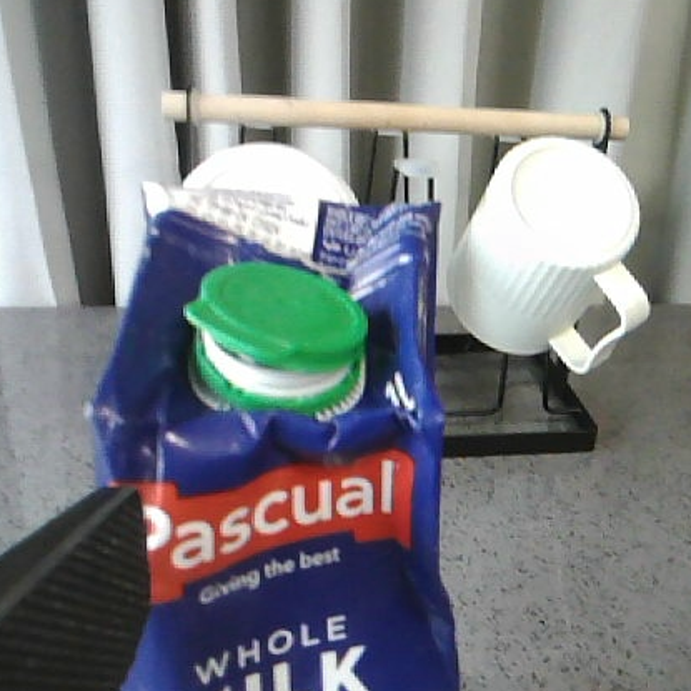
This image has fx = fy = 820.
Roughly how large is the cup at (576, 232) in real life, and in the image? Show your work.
Actual size: about 11.5 cm
Endpoints: (515, 353), (612, 163)
Size in pixels = sqrt((612 - 515)^2 + (353 - 163)^2) = 213 px
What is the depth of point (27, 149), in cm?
54.2
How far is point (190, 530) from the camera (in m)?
0.134
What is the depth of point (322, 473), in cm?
14.5
